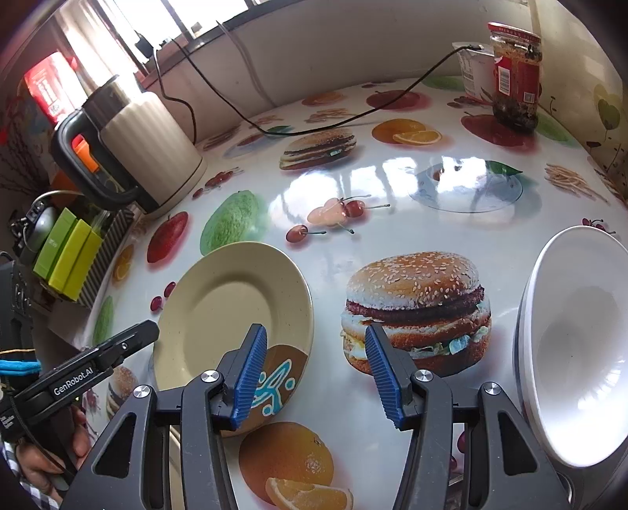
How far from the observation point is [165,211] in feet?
1.053

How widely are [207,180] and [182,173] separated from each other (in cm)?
4.2

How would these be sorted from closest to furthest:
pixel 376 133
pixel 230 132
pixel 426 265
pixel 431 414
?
pixel 431 414 < pixel 426 265 < pixel 376 133 < pixel 230 132

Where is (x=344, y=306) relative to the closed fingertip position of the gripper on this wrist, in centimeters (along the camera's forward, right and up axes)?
(2.5, 1.8, 1.1)

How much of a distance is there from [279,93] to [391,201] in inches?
14.69

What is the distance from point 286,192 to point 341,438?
0.218m

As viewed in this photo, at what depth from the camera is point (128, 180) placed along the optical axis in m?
0.259

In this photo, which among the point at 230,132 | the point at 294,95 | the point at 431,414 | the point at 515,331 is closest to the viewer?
the point at 431,414

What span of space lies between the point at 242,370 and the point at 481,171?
0.235 metres

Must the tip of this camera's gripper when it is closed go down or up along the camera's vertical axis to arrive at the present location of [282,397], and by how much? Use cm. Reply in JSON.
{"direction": "down", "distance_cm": 3.4}

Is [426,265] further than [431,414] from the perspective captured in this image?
Yes

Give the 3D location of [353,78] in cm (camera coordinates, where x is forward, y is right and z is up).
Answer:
(34.7, 7.3, 35.3)

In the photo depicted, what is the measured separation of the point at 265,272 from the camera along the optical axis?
0.562ft

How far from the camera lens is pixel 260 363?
98 mm

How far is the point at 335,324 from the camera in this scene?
0.492 feet

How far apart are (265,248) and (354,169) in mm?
119

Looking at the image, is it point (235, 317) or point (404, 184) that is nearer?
point (235, 317)

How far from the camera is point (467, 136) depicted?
19.7cm

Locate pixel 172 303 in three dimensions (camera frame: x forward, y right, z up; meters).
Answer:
(0.189, -0.128, -0.033)

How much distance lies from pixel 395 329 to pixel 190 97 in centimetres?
55.9

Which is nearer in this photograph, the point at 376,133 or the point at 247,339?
the point at 247,339

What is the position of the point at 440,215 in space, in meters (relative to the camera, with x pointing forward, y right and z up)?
(0.162, 0.096, 0.038)

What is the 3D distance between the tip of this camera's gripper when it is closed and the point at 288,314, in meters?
0.025

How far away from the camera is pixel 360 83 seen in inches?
13.94

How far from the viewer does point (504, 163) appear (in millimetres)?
163

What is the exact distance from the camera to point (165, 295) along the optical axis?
22.5 centimetres

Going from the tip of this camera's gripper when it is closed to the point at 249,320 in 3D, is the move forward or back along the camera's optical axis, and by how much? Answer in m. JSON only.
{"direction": "forward", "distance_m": 0.033}
